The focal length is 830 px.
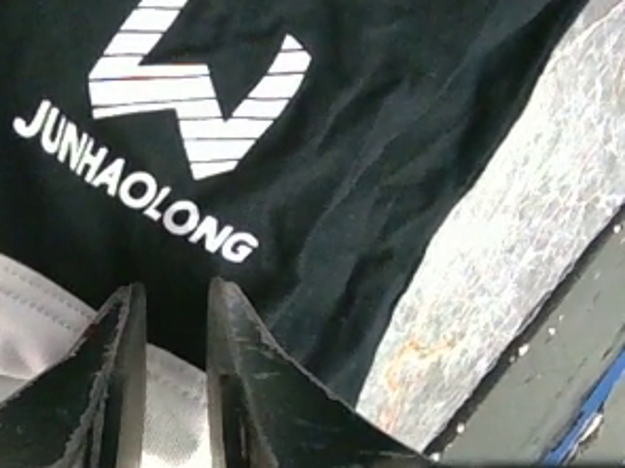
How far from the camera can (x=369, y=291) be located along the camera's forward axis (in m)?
0.189

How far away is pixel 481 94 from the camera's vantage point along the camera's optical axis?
7.76 inches

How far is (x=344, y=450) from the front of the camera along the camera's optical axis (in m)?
0.079

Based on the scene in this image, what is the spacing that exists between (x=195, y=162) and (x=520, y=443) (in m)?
0.194

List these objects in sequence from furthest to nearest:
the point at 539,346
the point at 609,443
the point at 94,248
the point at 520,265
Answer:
the point at 609,443, the point at 539,346, the point at 520,265, the point at 94,248

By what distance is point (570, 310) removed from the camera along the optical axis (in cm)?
28.3

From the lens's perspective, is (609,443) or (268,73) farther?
(609,443)

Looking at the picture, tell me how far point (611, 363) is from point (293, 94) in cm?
21.6

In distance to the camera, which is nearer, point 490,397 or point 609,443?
point 490,397

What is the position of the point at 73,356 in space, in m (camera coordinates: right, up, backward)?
(-0.031, -0.016, -0.103)

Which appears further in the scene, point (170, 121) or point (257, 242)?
point (257, 242)

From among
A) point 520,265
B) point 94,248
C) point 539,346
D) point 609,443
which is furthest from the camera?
point 609,443

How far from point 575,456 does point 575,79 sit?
0.454ft

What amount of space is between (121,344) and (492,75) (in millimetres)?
121

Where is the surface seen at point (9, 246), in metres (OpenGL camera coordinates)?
(-0.045, -0.002, -0.118)

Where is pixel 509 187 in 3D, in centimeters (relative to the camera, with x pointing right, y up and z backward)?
(5.2, 1.3, -23.2)

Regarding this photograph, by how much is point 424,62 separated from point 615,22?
101mm

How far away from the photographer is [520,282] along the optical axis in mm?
254

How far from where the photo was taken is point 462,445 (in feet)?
0.858

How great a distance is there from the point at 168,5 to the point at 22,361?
5.9 centimetres

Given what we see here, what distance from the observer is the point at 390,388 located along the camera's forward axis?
8.81 inches

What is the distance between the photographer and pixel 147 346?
0.142 meters

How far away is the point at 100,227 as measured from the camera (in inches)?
5.01
